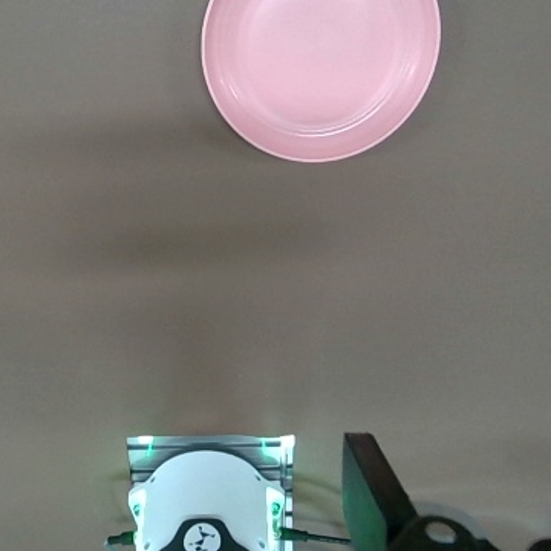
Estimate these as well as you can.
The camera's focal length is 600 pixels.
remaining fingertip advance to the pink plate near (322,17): 0.36 m
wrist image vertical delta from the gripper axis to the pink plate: up: 0.21 m
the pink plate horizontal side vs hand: right
